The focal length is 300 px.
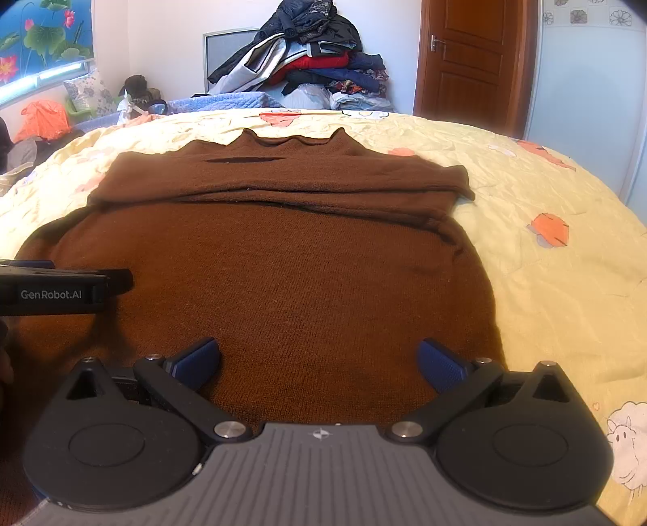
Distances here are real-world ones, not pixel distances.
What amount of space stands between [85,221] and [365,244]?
0.908 ft

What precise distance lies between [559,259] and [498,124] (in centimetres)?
256.2

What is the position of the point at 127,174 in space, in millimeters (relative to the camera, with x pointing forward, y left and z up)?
(295, 230, 116)

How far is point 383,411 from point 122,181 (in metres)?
0.344

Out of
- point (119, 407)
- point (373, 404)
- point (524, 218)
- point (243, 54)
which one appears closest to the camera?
point (119, 407)

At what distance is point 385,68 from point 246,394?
8.102ft

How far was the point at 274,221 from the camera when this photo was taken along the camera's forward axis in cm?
23.4

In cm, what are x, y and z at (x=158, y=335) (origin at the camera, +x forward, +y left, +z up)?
(14.6, 8.9, -3.5)

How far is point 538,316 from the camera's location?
15.9 cm

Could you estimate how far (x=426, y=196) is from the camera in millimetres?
269

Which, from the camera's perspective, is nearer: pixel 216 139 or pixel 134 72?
pixel 216 139

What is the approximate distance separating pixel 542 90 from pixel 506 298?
4.563ft

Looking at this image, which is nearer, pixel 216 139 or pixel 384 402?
pixel 384 402

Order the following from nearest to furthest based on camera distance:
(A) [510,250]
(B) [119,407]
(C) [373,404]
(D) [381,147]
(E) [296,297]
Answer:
1. (B) [119,407]
2. (C) [373,404]
3. (E) [296,297]
4. (A) [510,250]
5. (D) [381,147]

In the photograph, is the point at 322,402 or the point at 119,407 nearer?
the point at 119,407

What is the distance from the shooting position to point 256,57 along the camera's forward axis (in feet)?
4.789

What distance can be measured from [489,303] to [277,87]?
1973 mm

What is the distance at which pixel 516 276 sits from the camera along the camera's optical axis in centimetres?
19.0

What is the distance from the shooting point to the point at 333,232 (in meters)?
0.220

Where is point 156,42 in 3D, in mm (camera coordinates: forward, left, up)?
(1873, 1510, 2112)

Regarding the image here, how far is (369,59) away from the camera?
5.640 ft

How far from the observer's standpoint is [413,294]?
17.3cm

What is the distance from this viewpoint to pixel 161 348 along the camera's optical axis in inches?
5.50
